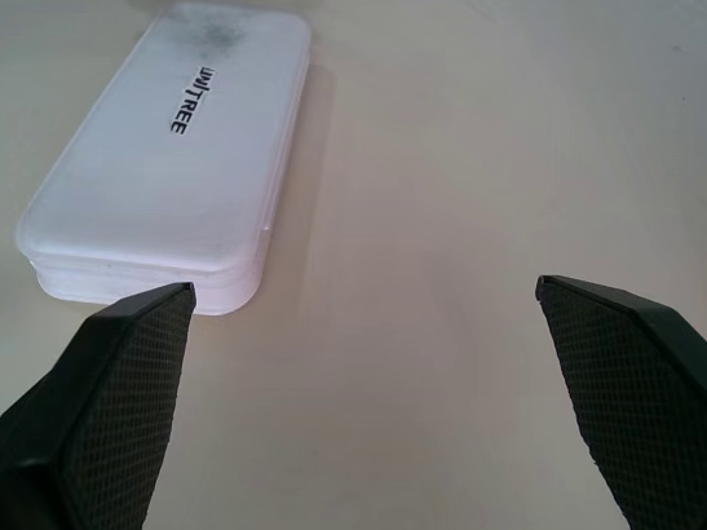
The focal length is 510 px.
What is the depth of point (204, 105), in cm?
18.7
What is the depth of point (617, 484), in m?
0.075
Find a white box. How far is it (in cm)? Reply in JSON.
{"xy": [160, 193], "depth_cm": 15.8}
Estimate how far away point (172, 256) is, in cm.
14.4
